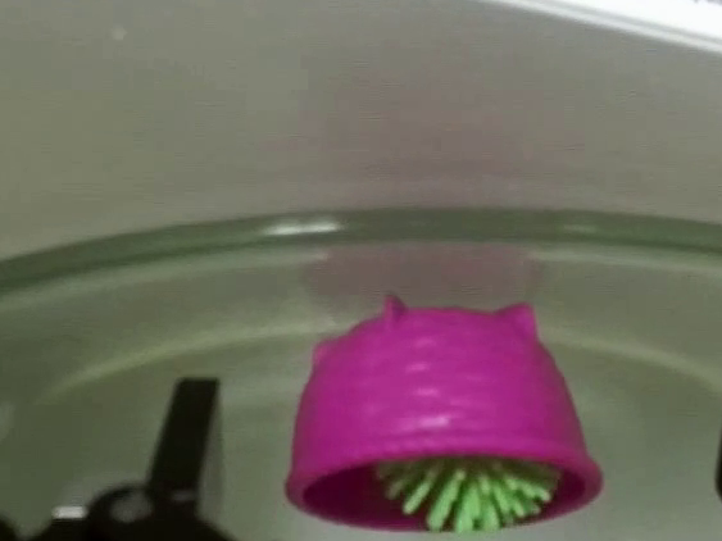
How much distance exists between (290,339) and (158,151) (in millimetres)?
58

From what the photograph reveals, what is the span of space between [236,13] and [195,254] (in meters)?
0.045

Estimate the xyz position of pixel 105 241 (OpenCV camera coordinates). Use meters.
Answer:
(-0.048, -0.005, 0.172)

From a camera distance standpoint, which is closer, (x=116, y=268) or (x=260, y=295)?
(x=116, y=268)

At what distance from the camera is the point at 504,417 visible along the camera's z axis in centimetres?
17.0

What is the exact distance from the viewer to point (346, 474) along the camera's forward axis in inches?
7.61

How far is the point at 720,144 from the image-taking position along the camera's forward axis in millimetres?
177

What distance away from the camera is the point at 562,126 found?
17.2cm

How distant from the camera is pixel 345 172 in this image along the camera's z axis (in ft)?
0.591

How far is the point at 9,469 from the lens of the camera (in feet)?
0.928

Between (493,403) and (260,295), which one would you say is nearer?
(493,403)

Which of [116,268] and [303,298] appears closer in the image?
[116,268]

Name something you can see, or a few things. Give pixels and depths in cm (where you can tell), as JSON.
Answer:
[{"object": "round glass plate", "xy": [655, 421]}, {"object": "pink cup", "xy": [440, 389], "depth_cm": 17.2}]

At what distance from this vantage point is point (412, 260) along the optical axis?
0.590 feet

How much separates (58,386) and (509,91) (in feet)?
0.446

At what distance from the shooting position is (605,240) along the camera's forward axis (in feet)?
0.567

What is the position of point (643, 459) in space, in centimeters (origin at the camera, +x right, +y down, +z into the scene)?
(8.5, 5.8, 28.9)

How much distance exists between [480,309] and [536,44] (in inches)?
2.37
